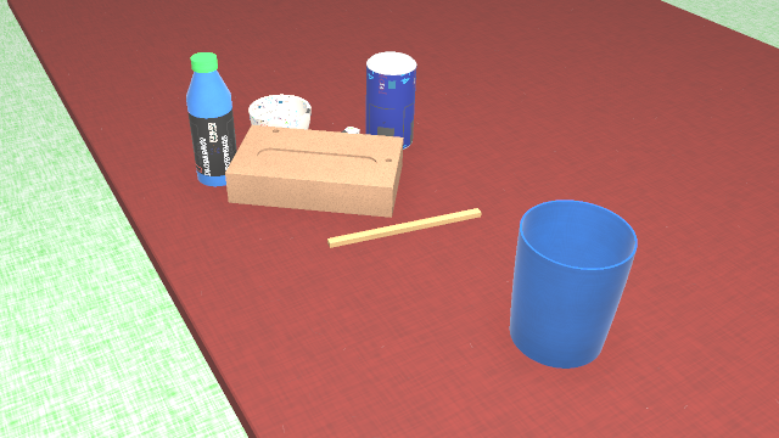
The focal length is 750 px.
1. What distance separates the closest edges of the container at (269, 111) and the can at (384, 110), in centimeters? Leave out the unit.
8.0
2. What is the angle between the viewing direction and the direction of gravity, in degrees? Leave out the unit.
54
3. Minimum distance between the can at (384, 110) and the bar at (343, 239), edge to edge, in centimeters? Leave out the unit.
16.1
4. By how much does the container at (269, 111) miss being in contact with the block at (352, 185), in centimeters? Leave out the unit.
2.4
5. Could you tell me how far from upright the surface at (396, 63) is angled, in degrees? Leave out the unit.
89
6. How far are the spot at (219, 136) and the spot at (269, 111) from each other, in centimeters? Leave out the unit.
18.7
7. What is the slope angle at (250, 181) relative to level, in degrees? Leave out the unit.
89
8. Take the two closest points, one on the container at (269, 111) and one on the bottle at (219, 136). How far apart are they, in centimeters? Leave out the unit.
6.9
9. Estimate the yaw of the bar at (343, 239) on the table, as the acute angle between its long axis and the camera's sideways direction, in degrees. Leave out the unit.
21
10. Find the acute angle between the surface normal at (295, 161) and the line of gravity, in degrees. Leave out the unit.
6
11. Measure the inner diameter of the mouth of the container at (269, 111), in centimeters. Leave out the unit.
7.7
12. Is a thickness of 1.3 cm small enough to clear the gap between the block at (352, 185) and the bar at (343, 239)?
yes
